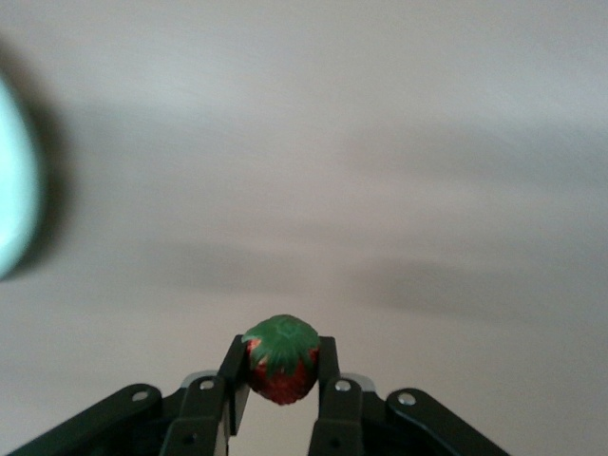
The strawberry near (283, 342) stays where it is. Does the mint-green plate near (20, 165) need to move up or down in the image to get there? Down.
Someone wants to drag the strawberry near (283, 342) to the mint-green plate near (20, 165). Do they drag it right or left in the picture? Left.
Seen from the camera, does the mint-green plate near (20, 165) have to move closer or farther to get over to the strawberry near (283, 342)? Closer.
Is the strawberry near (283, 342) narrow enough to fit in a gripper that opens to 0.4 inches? No.
